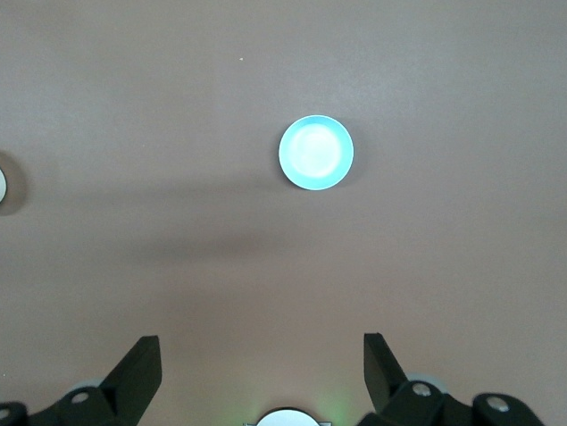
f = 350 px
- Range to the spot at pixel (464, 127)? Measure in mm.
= 578
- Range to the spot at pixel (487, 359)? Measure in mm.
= 674
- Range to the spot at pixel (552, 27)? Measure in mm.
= 540
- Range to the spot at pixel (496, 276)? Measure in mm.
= 635
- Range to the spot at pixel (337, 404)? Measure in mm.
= 708
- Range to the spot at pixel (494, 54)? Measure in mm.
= 552
